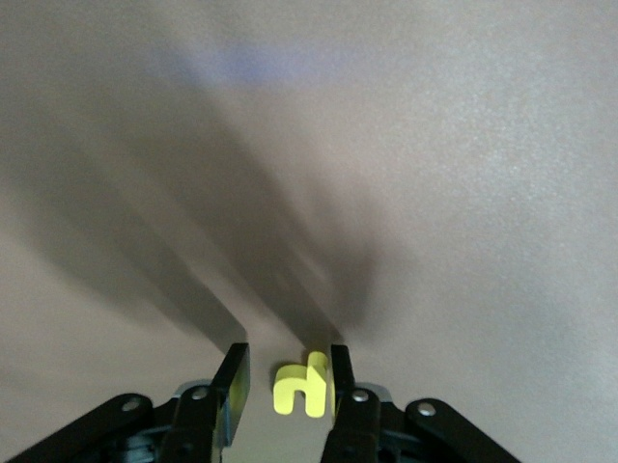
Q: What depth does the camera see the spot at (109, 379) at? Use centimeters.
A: 18.1 cm
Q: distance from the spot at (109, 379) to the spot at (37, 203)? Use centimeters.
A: 9.3 cm
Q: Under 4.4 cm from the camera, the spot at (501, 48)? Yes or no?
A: no
